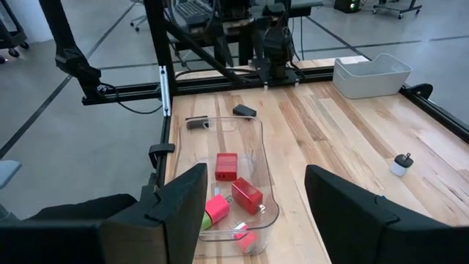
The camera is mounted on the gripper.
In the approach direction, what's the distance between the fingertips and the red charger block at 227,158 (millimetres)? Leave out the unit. 372
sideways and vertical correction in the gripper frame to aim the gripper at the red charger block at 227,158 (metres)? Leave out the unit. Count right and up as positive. (-0.026, -0.178)
